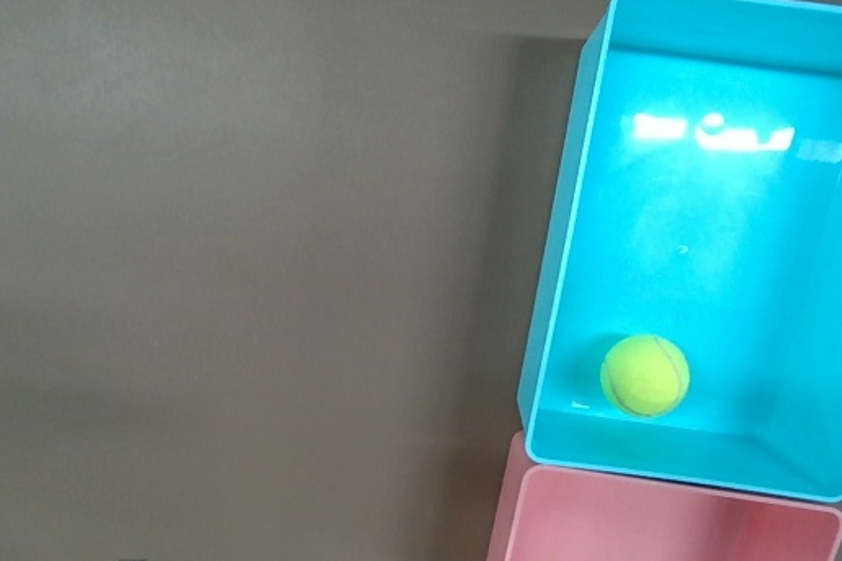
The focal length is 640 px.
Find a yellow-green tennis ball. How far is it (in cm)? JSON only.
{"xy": [644, 375], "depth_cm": 48.5}
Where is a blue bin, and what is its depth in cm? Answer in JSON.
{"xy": [728, 203], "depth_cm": 51.1}
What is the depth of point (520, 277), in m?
0.530
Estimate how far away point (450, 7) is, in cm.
48.4
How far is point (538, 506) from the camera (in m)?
0.572
